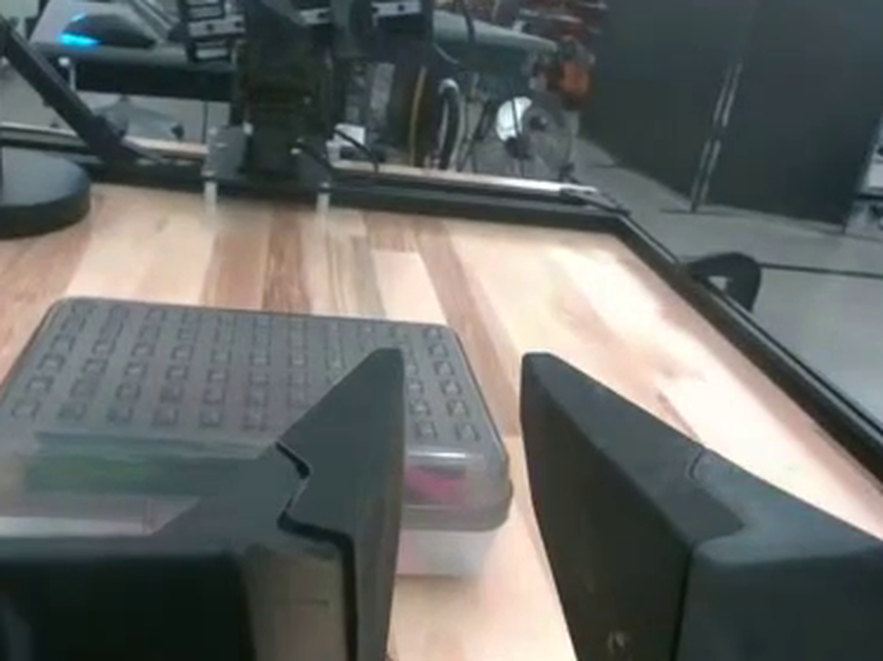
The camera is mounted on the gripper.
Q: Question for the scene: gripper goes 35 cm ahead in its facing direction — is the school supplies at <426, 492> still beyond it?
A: No
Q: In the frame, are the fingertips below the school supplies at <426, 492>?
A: No
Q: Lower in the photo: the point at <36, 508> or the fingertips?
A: The point at <36, 508>
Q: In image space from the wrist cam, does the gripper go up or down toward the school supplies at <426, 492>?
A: Down
